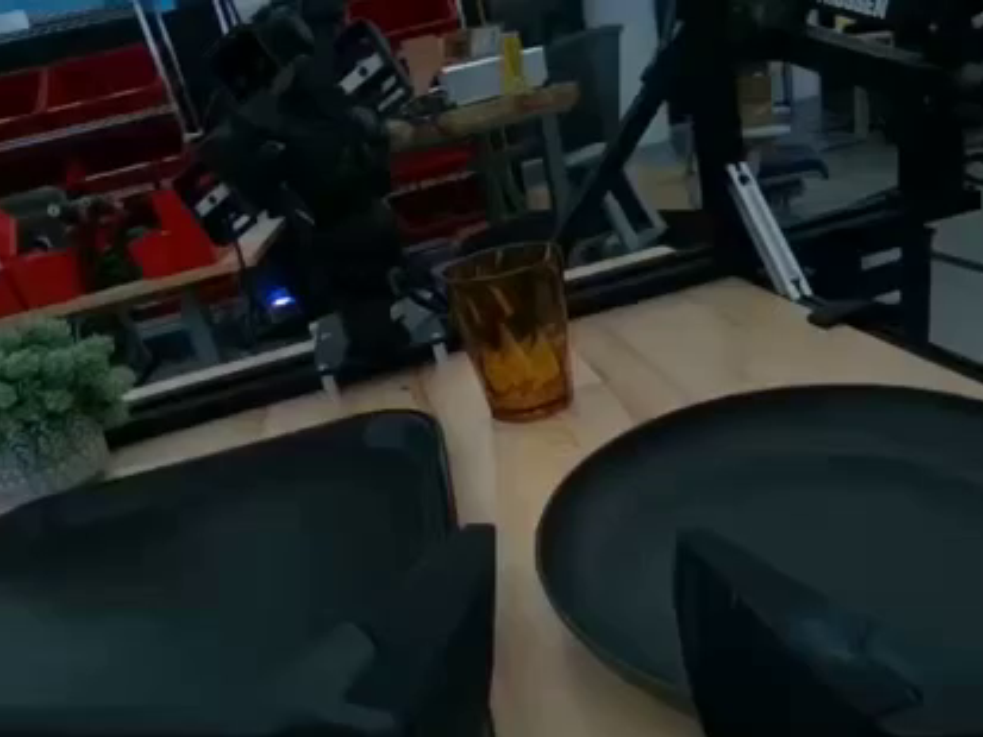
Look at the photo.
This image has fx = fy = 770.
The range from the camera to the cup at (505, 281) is 504 millimetres.
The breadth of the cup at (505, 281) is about 71 millimetres.
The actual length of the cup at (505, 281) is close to 122 millimetres.
